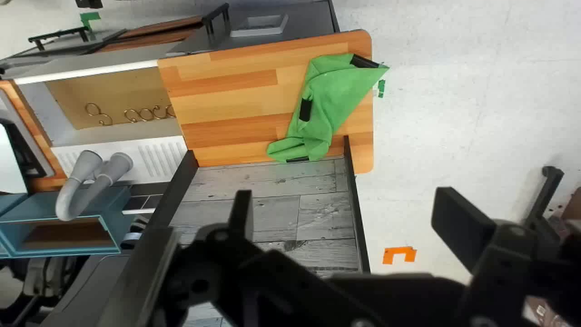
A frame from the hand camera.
Could you work out the distance between the spot at (x=506, y=135) and the counter at (x=227, y=106)?
(1) 58 centimeters (2) 105 centimeters (3) 188 centimeters
2
Looking at this photo, is the towel at (x=338, y=91) farther from the camera than the spot at (x=393, y=28)?
(1) Yes (2) No
2
I want to know how far the counter at (x=227, y=106) is from the camera.
(1) 67 centimeters (2) 39 centimeters (3) 23 centimeters
1
In this picture, how far from the camera is the spot at (x=409, y=142)?
(1) 125 centimeters (2) 61 centimeters
1
the depth at the spot at (x=504, y=114)?
(1) 570 centimeters (2) 335 centimeters (3) 197 centimeters (4) 115 centimeters
4
Distance to the spot at (x=76, y=48) exceeds distance to the spot at (x=314, y=117) by how much?
(1) 114 centimeters (2) 54 centimeters (3) 26 centimeters
3
